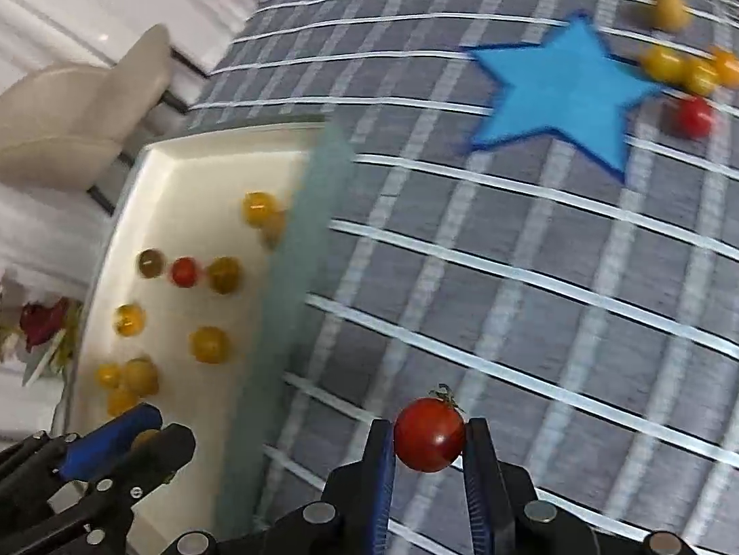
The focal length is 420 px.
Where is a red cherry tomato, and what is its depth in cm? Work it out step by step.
Location: (430, 433)
Opposite edges: (411, 403), (449, 465)
Span in pixels = √((449 - 411)² + (465 - 403)²) = 73 px
Physical span ≈ 2.1 cm
Distance from the camera = focal length · physical span / span in pixels = 420 · 2.1 / 73 = 12.1 cm
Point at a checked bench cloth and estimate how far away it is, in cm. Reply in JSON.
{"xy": [674, 286], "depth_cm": 15.8}
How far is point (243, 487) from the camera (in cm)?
19.7
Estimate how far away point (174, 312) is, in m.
0.255
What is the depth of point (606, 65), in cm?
18.7
